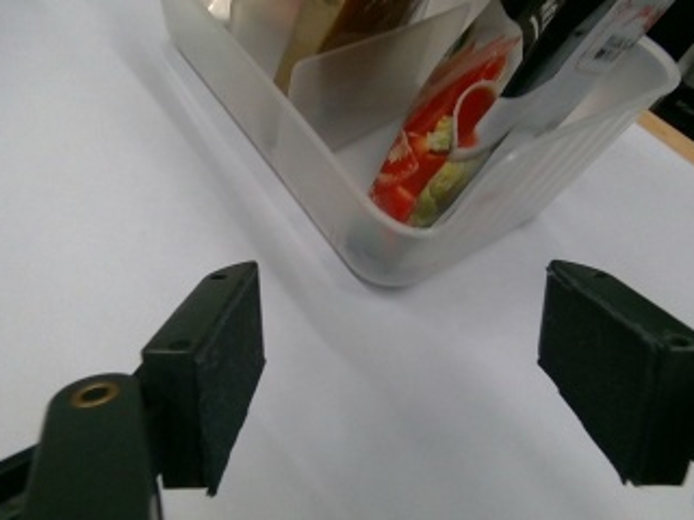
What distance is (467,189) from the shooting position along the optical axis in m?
0.156

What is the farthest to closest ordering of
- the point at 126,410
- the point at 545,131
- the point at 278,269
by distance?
the point at 278,269
the point at 545,131
the point at 126,410

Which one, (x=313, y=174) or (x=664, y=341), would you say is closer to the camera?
(x=664, y=341)

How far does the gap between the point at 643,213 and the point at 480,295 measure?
0.462ft

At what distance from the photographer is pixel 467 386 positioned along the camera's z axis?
0.191 metres

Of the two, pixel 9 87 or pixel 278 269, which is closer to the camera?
pixel 278 269

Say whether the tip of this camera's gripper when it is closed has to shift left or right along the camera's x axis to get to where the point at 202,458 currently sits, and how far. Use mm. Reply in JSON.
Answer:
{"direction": "left", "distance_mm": 33}

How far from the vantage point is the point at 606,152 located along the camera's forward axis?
31.0 cm

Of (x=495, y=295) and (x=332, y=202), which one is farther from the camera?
(x=495, y=295)

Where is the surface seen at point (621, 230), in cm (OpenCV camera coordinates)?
(15.9, -1.7, 26.7)

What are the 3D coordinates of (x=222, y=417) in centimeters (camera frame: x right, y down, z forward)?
(-2.0, 2.5, 7.6)

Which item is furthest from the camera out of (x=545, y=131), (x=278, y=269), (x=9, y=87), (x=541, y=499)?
(x=9, y=87)

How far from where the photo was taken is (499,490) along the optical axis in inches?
6.71

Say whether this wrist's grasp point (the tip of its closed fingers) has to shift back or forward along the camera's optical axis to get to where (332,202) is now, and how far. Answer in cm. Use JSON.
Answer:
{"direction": "forward", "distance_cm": 7.7}

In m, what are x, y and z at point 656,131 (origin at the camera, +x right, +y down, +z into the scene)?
(0.253, -0.106, 0.375)

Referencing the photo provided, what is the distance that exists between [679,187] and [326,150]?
263mm

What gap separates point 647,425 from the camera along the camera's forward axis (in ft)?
0.226

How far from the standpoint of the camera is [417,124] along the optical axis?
0.195 m

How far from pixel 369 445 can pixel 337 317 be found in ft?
0.172

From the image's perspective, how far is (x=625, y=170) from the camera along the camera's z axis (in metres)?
0.303

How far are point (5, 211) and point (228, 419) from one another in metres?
0.172

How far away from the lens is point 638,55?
19.9 centimetres

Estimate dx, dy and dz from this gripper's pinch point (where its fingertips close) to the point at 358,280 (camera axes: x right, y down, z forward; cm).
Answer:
(-0.7, 0.3, 9.8)

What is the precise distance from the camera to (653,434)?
0.225 ft

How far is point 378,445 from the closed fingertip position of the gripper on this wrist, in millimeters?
85

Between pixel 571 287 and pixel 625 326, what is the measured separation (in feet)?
0.054

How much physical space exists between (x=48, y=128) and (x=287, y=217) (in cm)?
11.9
